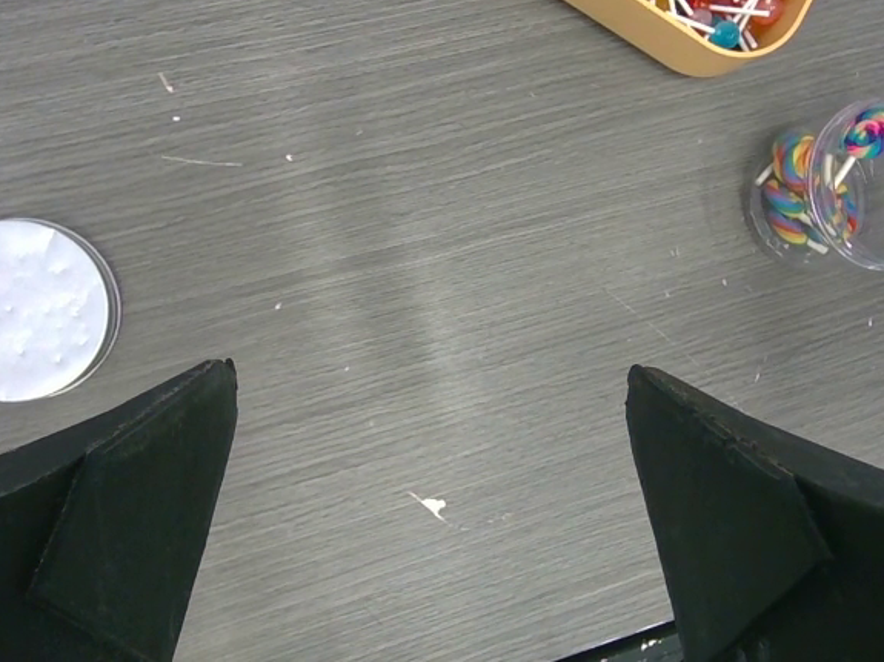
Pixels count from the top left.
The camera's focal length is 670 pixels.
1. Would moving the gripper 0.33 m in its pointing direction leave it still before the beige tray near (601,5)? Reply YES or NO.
NO
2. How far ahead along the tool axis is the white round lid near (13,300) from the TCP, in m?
0.108 m
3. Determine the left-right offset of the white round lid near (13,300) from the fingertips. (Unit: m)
left: 0.191 m
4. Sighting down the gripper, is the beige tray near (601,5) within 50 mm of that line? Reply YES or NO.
NO
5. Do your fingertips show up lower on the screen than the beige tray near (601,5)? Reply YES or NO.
YES
